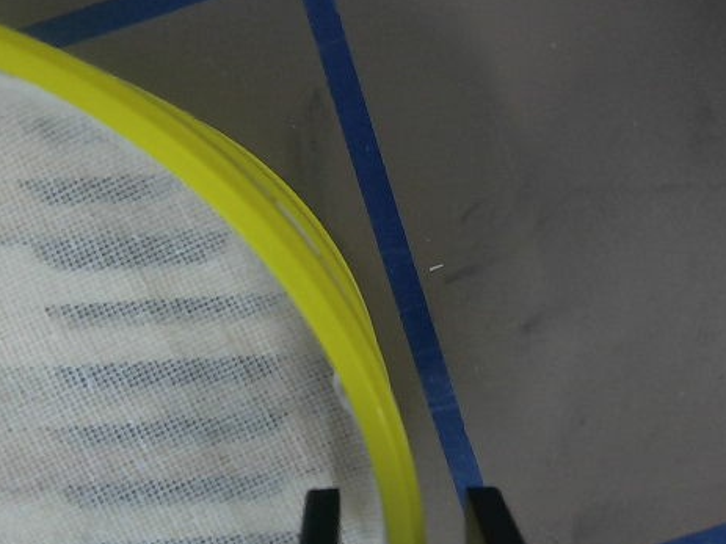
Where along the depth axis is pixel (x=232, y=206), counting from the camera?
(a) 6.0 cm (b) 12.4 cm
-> b
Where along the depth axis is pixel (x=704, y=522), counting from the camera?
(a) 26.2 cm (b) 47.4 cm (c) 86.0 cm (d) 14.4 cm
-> a
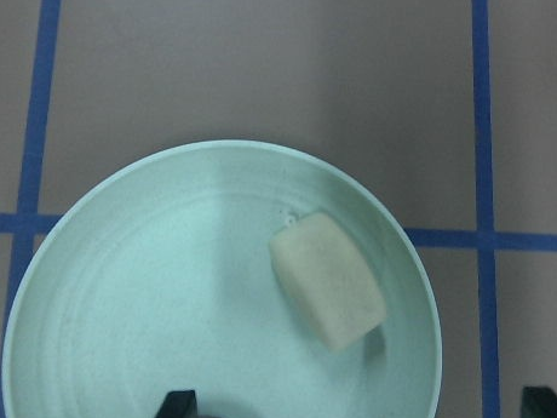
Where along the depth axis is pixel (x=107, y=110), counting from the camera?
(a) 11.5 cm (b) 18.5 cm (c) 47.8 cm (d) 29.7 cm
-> d
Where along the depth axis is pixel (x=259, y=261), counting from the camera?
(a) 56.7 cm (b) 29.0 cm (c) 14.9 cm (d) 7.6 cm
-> b
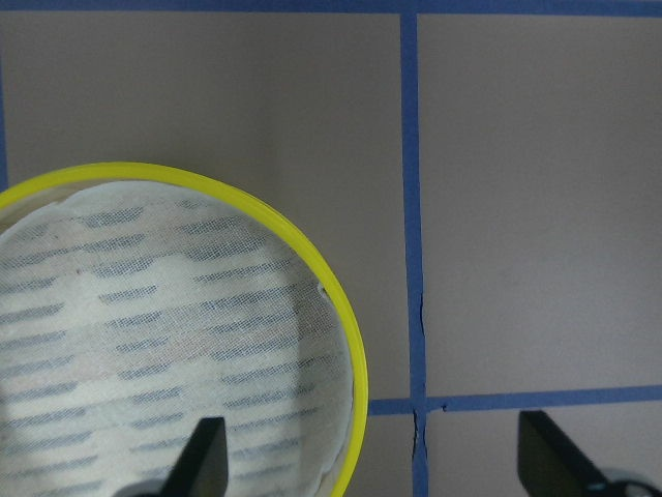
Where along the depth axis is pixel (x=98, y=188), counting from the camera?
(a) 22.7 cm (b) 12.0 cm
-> a
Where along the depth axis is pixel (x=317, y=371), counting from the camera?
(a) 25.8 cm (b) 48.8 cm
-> a
